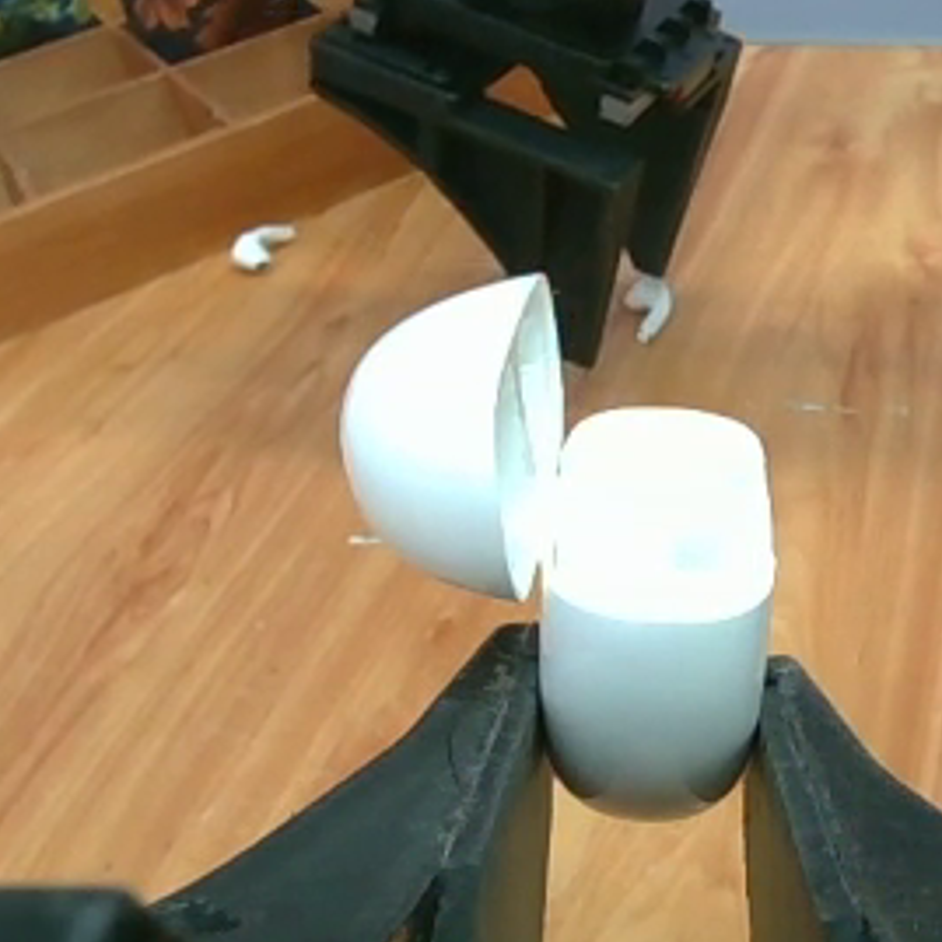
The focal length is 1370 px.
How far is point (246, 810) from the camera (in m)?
0.356
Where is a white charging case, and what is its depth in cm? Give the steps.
Position in the image: (639, 520)
Opposite edges: (431, 309), (752, 729)
Size in pixels = sqrt((752 - 431)^2 + (729 - 309)^2) = 529 px
Actual size ≈ 4.7 cm
Distance = focal length * actual size / size in pixels = 1370 * 4.7 / 529 = 12.2 cm
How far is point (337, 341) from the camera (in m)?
0.524
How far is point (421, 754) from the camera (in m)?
0.106
